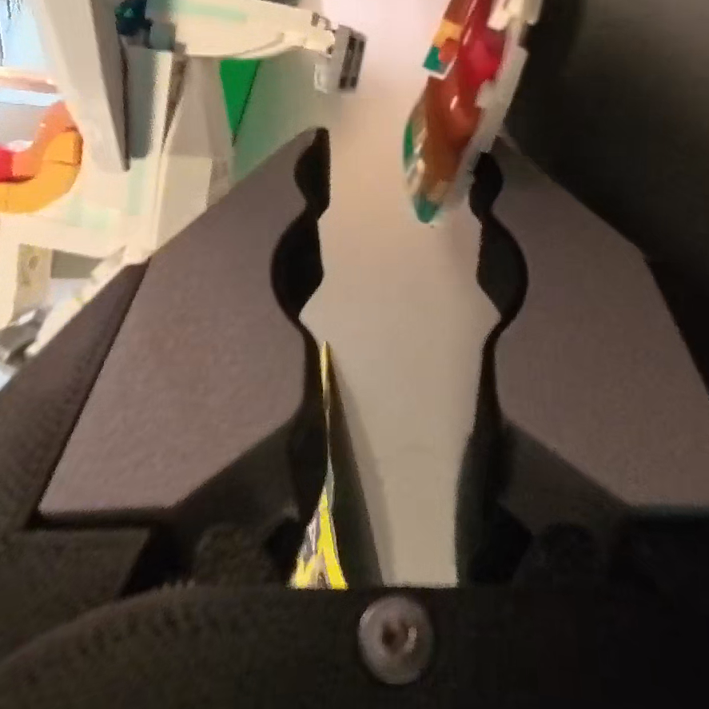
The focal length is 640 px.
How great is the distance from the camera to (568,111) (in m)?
0.12

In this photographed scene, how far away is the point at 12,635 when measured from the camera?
6.3 centimetres

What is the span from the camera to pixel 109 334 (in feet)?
0.28

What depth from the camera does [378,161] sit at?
8.82 inches

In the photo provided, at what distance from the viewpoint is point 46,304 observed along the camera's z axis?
17.6 centimetres

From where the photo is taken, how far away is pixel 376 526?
0.781 ft

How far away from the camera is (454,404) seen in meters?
0.18

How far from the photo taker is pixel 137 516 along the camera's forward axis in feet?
0.23
